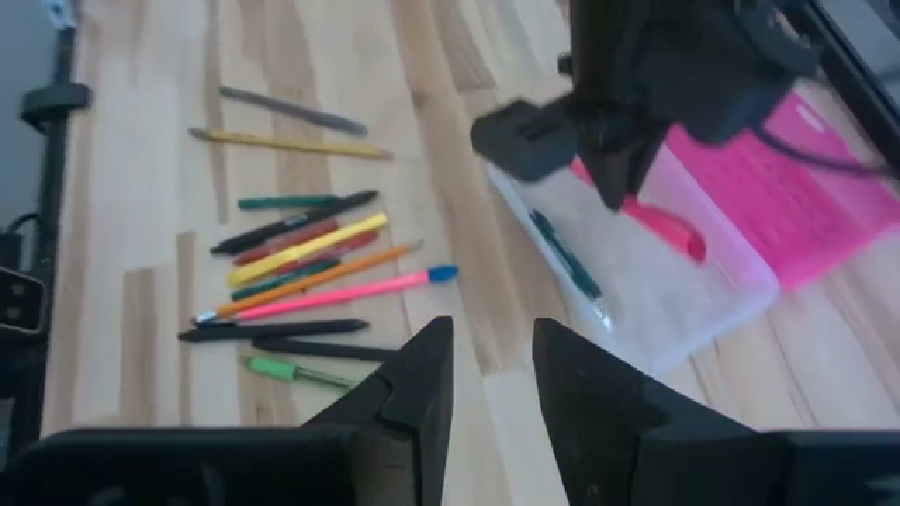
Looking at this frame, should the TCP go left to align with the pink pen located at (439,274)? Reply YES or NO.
YES
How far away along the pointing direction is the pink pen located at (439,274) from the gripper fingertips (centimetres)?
Roughly 23.8 centimeters ahead of the tips.
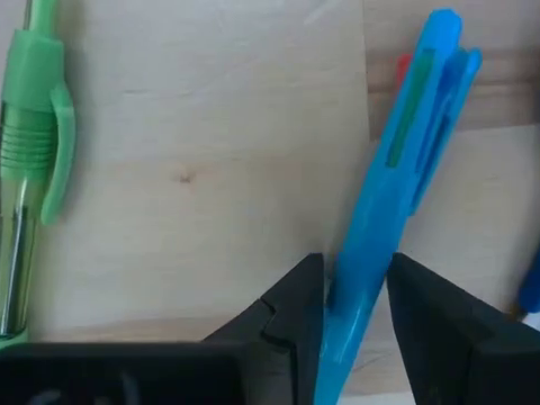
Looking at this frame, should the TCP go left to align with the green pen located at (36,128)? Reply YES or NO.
YES
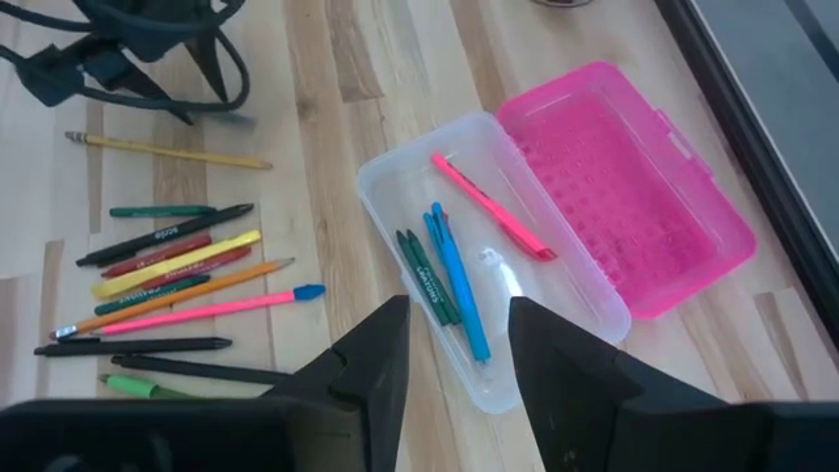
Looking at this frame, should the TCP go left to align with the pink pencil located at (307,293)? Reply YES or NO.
YES
